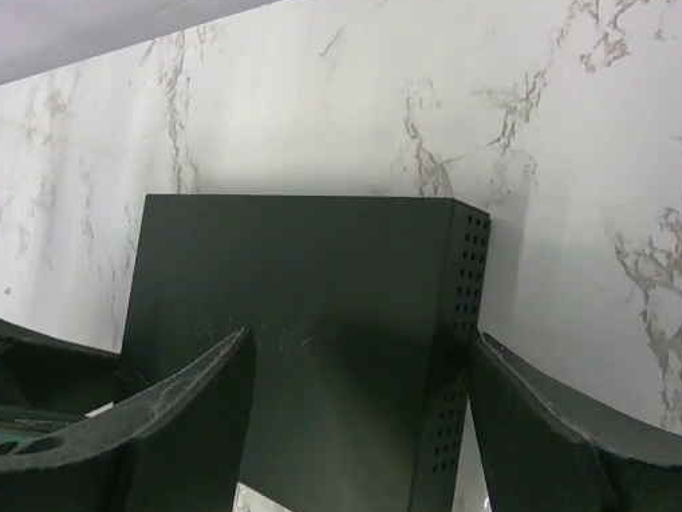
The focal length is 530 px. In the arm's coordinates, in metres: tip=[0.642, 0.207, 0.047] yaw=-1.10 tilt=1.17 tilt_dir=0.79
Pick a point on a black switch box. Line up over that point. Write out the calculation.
Black switch box: pixel (355, 291)
Going straight down, the gripper lands at: (363, 345)
Offset right in the picture ≈ -0.002 m
Offset up in the picture ≈ 0.016 m
Picture right, in the arm's axes = (cos(yaw), sin(yaw)) = (cos(-1.10), sin(-1.10)) = (0.454, -0.891)
Picture up, in the arm's axes = (-sin(yaw), cos(yaw)) = (0.891, 0.454)
Move = offset right · picture right + offset up · picture up = -0.002 · (0.454, -0.891) + 0.016 · (0.891, 0.454) = (0.013, 0.009) m
Target = tip + move = (0.642, 0.207) + (0.013, 0.009) = (0.655, 0.216) m
Distance to move = √(0.013² + 0.009²) = 0.016 m
Lined up already (within 0.02 m)? 0.016 < 0.02, so yes
